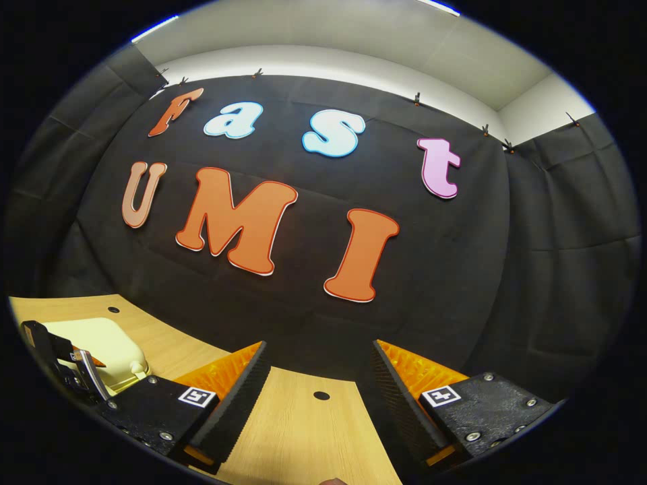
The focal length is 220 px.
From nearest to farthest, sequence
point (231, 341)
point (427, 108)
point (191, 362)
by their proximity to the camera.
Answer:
point (191, 362), point (231, 341), point (427, 108)

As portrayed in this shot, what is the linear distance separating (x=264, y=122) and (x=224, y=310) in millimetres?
751

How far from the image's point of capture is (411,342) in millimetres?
620

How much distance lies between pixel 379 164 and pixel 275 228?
40.7 centimetres

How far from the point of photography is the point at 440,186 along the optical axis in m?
0.66

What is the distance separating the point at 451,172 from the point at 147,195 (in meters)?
1.15

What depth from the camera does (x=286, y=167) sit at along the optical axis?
25.18 inches

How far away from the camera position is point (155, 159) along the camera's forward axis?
62.2 centimetres

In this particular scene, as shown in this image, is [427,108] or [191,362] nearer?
[191,362]

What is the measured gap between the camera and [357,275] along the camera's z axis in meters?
0.62

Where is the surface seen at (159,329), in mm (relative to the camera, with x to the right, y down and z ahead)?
(-586, 348, 545)

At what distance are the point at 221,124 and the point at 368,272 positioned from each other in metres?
0.82

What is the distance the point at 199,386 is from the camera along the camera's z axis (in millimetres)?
71

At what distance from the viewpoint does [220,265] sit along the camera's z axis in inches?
23.88

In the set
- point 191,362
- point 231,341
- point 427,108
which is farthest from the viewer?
point 427,108

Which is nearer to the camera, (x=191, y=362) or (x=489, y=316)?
(x=191, y=362)

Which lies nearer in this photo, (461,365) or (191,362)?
(191,362)

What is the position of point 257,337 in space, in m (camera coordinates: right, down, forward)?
(-0.211, 0.343, 0.604)

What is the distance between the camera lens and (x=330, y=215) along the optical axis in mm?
631

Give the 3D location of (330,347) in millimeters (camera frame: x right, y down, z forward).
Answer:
(24, 379, 613)

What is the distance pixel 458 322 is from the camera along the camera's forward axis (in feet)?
2.05

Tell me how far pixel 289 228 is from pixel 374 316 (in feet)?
1.32

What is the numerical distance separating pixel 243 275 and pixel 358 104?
2.725ft
